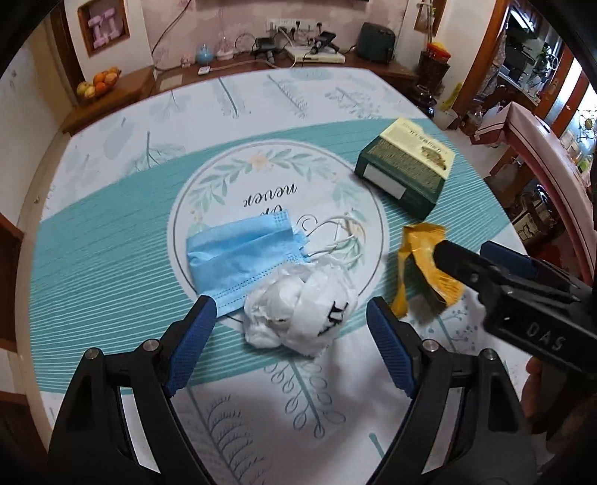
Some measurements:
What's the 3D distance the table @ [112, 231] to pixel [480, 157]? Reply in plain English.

It's about 238.4cm.

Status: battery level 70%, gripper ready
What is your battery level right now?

My battery level is 70%.

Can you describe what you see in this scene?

A black gripper with blue pads reaches over a table with a leafy white and teal cover. On it are a face mask, a crumpled white plastic bag, a crumpled yellow-orange wrapper and a green and yellow box. Behind it are a wooden shelf with cables and small items, some fruit to the left, and another covered table to the right.

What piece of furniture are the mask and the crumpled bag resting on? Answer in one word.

Table

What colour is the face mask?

The face mask is light blue.

